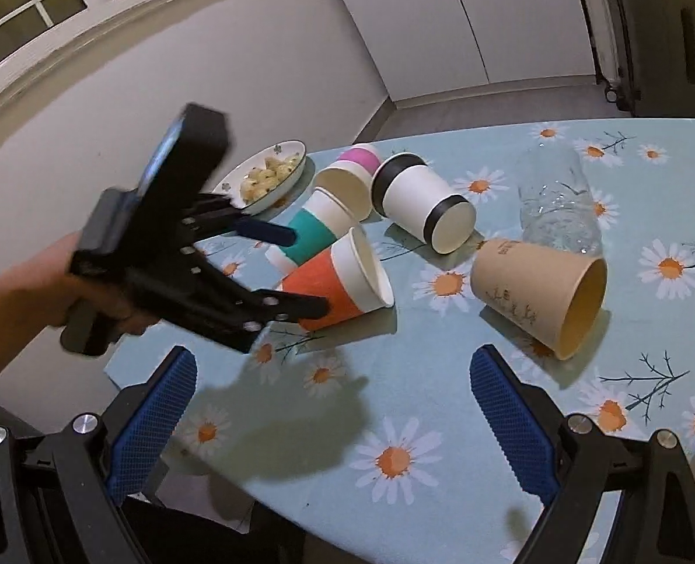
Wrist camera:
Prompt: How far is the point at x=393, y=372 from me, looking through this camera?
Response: 27.4 centimetres

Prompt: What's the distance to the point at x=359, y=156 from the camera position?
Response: 40.8 centimetres

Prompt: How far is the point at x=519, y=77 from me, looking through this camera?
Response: 123.3 centimetres

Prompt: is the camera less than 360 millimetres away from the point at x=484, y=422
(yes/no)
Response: yes

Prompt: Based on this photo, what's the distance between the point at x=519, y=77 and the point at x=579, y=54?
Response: 31.2 centimetres

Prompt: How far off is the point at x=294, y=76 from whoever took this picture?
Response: 111.2 centimetres

